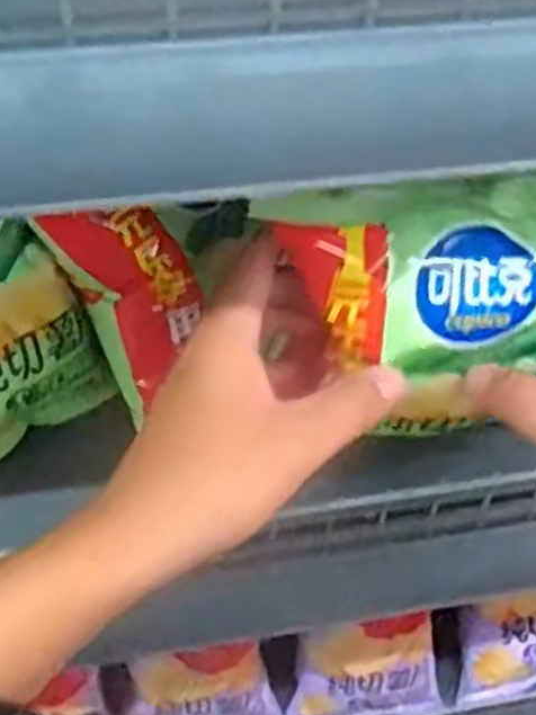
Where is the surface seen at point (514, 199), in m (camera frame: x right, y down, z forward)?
(0.096, -0.062, 0.353)

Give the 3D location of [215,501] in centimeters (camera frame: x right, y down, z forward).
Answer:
(-1.9, 5.1, 31.6)

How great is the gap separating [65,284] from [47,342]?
3.4 centimetres

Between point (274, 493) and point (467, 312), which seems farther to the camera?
point (467, 312)

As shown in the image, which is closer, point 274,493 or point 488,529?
point 274,493

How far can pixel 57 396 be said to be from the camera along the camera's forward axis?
0.512 meters

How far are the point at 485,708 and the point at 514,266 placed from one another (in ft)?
1.612

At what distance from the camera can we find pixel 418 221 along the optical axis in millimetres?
348

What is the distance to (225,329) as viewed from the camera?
336 mm

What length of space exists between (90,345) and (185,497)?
8.57 inches

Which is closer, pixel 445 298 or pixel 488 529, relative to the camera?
pixel 445 298

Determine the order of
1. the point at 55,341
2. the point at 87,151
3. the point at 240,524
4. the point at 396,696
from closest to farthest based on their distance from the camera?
the point at 87,151 < the point at 240,524 < the point at 55,341 < the point at 396,696

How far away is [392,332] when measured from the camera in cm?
35.8

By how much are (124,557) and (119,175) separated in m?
0.132

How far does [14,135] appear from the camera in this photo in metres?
0.268

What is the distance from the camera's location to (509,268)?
0.351 m

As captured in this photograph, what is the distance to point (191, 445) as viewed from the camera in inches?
12.42

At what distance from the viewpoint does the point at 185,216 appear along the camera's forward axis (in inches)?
18.15

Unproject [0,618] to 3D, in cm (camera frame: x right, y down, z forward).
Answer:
(-9.1, 8.9, 30.1)

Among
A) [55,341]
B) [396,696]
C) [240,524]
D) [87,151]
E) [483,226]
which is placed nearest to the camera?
[87,151]

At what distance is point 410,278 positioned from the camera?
0.348 m

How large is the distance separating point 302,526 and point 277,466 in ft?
0.535

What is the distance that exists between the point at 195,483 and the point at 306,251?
100mm
